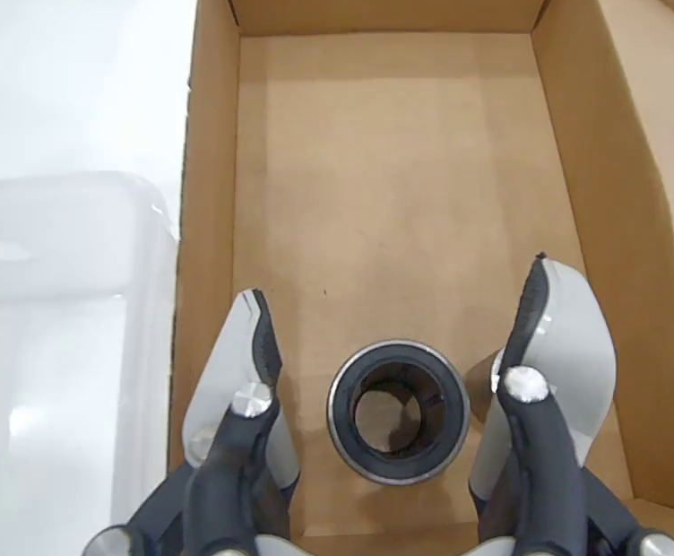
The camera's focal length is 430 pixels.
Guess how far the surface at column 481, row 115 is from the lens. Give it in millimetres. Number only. 269
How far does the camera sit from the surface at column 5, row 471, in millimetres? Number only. 227
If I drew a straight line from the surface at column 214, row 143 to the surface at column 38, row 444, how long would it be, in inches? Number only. 6.9
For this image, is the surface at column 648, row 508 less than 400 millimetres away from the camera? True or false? True
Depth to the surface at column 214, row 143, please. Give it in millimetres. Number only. 233
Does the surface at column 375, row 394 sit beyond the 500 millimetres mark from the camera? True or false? False
